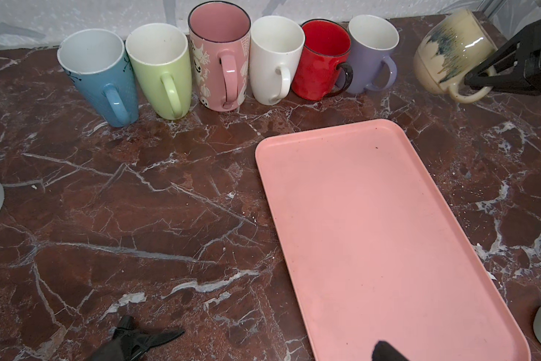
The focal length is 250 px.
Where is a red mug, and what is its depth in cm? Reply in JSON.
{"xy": [328, 41], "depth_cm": 43.3}
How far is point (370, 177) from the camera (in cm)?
40.2
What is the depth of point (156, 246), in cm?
33.4
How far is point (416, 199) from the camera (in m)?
0.392
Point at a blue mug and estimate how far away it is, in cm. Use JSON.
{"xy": [93, 58], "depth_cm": 35.2}
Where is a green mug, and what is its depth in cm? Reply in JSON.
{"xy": [157, 43], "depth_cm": 36.6}
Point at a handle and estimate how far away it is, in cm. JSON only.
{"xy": [167, 78], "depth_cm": 32.6}
